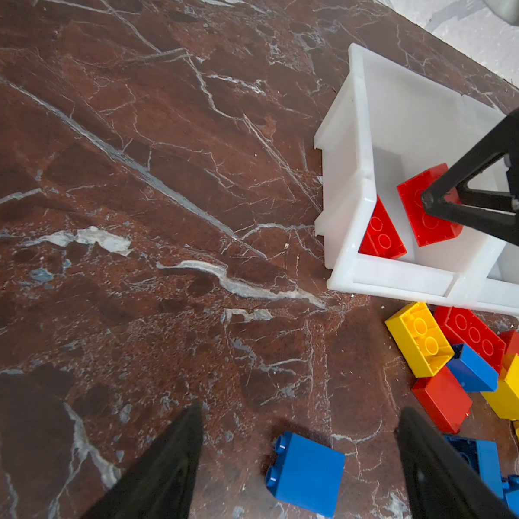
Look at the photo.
If the arm picks up the blue lego at 305,472 and sets it down on the yellow brick at 423,344, is its sideways motion in the image rightward? Yes
Suppose this photo were printed on window glass so it reads correctly from indoors. Seen from outdoors, is the red lego at 440,393 to the right or left of the blue lego at 305,472? Left
If the red lego at 440,393 were slid sideways to the nearer side edge of the photo, which edge would it reach, left or right? Right
Which side of the image has the yellow brick at 423,344 in it, left or right? Right
